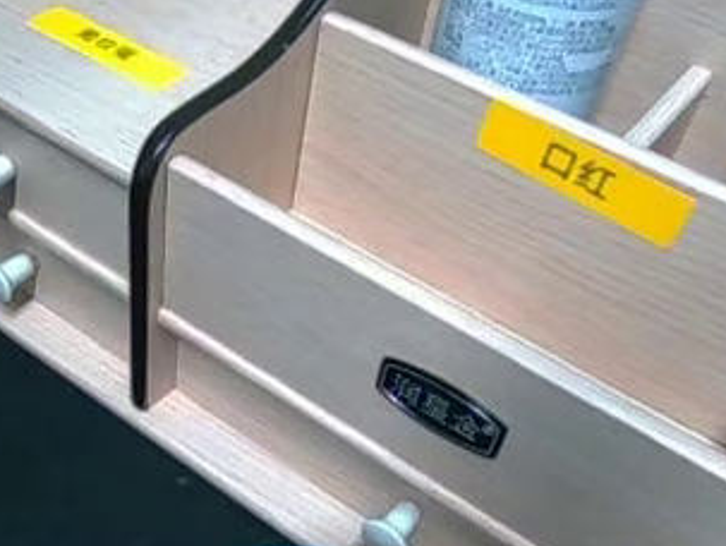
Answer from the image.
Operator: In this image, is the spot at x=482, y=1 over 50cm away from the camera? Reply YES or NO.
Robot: NO
